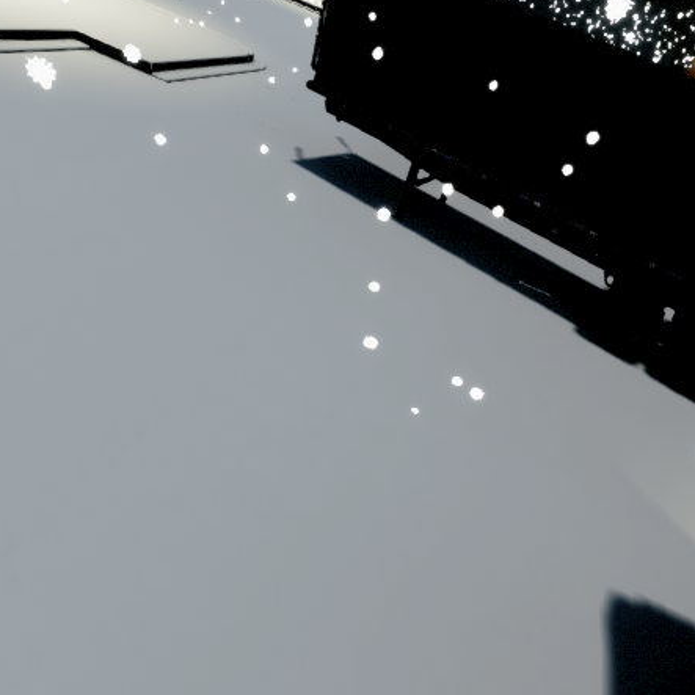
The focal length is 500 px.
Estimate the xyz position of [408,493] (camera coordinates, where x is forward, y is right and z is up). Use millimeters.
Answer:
(4656, 594, -1406)

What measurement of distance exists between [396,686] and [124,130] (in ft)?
32.2

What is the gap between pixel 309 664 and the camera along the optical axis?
3274 mm

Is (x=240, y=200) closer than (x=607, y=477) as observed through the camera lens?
No

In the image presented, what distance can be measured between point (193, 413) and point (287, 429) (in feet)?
2.91

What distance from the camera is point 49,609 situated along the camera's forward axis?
3220mm

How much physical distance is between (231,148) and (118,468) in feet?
25.9

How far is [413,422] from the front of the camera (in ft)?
17.9

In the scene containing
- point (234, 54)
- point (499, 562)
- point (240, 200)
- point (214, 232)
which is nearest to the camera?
point (499, 562)

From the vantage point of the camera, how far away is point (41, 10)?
13226 mm

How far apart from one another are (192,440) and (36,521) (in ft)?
4.22

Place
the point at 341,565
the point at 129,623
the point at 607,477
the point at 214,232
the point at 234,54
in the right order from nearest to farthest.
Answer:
1. the point at 129,623
2. the point at 341,565
3. the point at 607,477
4. the point at 214,232
5. the point at 234,54

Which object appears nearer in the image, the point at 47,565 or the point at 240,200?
the point at 47,565

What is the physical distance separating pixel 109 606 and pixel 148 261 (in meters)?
4.40

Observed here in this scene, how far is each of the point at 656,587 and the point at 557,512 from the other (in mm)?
1112

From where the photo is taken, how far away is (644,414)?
6751 millimetres

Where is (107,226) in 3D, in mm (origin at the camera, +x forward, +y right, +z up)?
(7010, -3107, 1537)

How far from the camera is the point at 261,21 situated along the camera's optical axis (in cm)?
2255

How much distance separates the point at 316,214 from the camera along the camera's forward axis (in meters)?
9.07

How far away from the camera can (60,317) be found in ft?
17.7

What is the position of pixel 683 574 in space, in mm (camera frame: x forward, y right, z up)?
(4642, 3400, -2302)

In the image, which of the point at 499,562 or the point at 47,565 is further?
the point at 499,562

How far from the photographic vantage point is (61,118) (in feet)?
30.6
